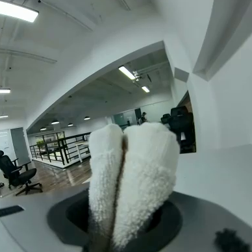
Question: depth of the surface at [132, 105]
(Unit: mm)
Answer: Approximately 5223 mm.

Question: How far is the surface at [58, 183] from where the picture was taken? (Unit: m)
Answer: Approximately 1.749 m.

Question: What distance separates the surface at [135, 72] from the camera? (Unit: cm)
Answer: Approximately 334.9 cm.

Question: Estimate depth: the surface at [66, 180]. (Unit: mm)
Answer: Approximately 1894 mm.

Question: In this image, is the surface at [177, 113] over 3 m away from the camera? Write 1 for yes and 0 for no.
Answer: 0

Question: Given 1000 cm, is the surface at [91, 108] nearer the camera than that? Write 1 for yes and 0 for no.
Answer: 1

